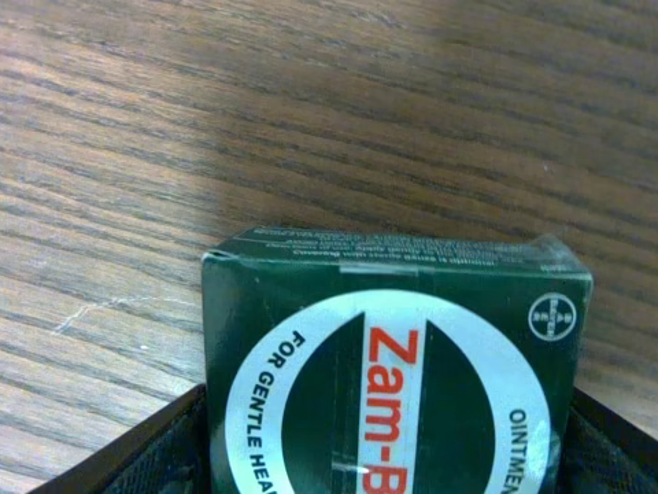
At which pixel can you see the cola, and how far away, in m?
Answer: No cola in view, so I can't say.
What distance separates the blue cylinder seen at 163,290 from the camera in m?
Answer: I can't find the blue cylinder in this picture.
